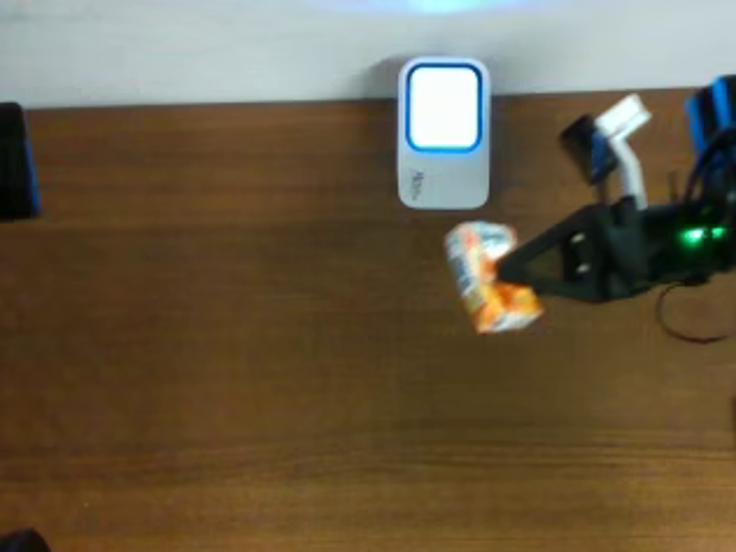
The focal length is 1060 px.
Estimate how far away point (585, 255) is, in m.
0.741
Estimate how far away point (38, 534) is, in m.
0.557
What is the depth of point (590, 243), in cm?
74.0
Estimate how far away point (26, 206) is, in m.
0.609
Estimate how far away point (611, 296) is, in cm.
73.3
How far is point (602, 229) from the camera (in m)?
0.729
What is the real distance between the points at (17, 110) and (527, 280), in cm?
34.5
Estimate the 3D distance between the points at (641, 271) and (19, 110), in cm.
39.4
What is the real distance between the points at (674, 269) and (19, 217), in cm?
42.0
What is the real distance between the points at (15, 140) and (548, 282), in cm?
35.4
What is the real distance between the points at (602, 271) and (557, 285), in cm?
3.3
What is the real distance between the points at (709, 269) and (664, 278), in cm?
3.1
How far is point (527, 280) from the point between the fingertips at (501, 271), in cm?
2.1
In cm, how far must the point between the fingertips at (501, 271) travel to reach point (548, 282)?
3.5
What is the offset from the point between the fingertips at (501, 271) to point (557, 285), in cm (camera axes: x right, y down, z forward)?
3.8, 1.2, -1.4
